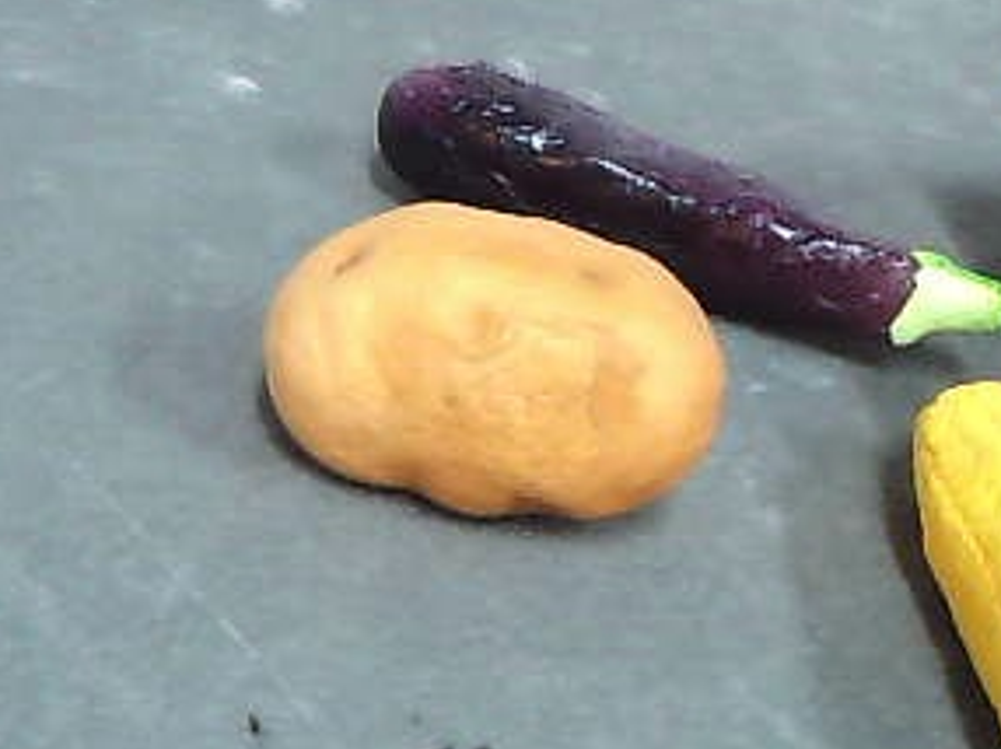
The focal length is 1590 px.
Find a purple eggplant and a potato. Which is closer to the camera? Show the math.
Purple eggplant: at (467, 131), depth ~ 41.0 cm
Potato: at (474, 358), depth ~ 29.9 cm
Depths: 29.9 < 41.0
Closer: potato
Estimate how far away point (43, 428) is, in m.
0.33
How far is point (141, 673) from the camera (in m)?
0.28
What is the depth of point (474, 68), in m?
0.43
